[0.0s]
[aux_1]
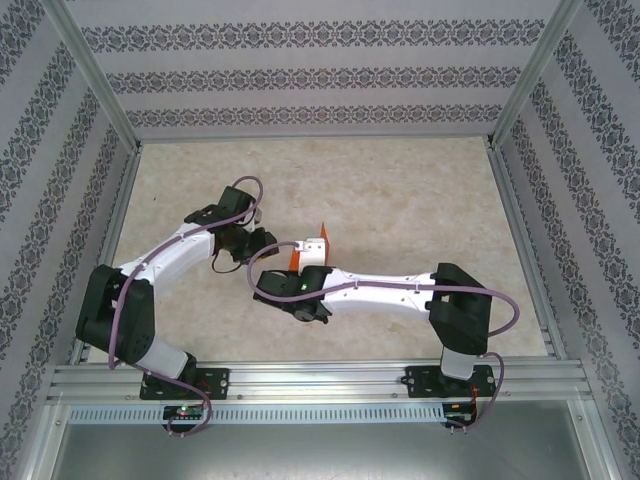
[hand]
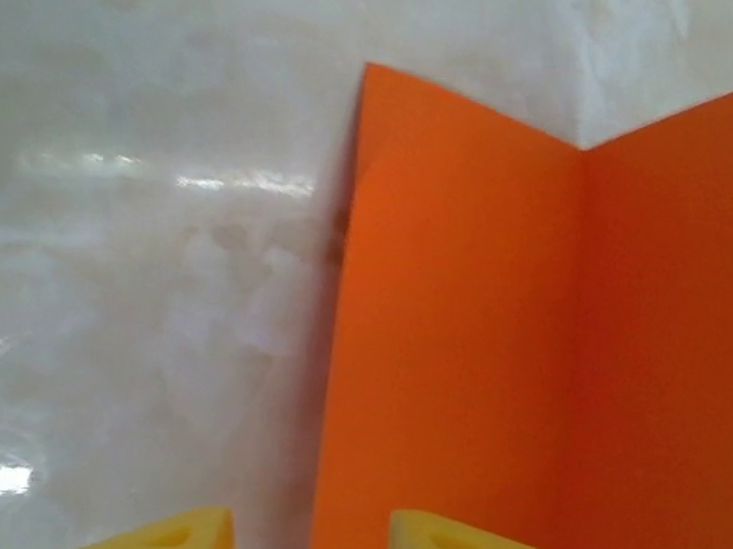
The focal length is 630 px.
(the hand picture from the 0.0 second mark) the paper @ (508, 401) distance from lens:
19.3 centimeters
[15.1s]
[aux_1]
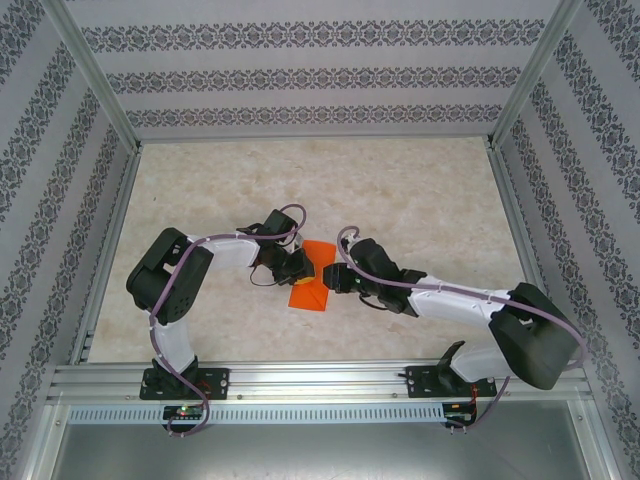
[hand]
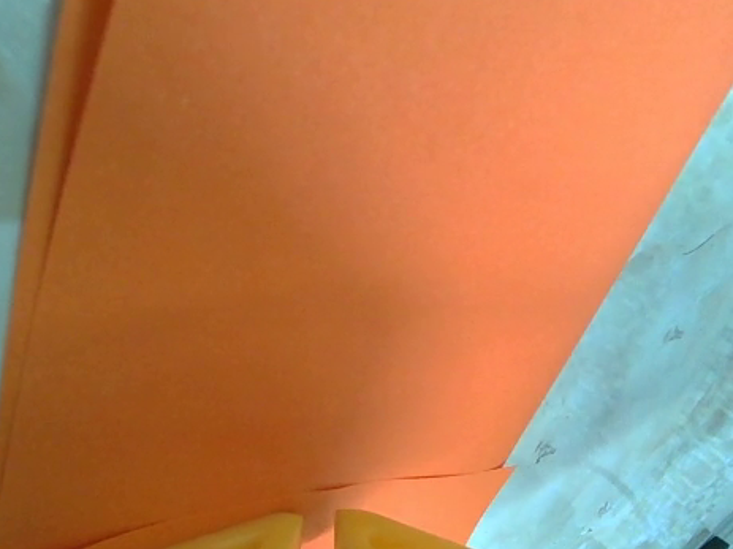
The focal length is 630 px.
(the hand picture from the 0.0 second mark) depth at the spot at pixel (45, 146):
13.3 centimeters
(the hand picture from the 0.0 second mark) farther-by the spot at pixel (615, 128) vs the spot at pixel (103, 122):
9.8 centimeters
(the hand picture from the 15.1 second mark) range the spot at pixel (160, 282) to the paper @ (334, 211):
2.1 centimeters
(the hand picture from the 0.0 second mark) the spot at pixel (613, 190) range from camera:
20.2 centimeters
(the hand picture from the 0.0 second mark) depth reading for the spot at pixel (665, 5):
23.6 centimeters
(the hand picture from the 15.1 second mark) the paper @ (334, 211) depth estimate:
6.8 centimeters
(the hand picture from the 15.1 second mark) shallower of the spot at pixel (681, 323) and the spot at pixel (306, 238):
the spot at pixel (306, 238)
